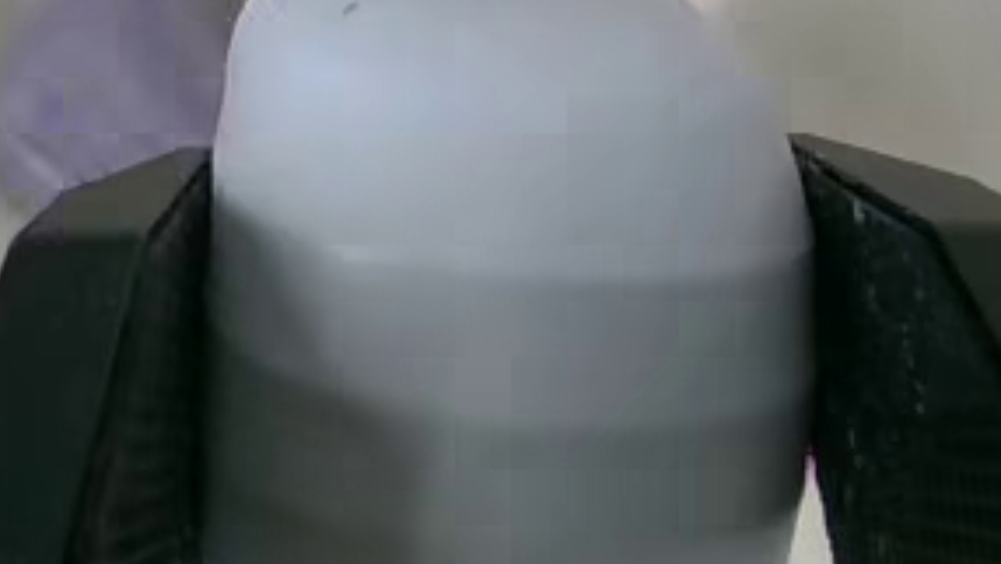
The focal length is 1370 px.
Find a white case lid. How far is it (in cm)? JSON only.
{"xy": [498, 362], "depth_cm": 7.7}
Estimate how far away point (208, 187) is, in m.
0.088
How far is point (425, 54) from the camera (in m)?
0.081
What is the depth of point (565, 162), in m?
0.078
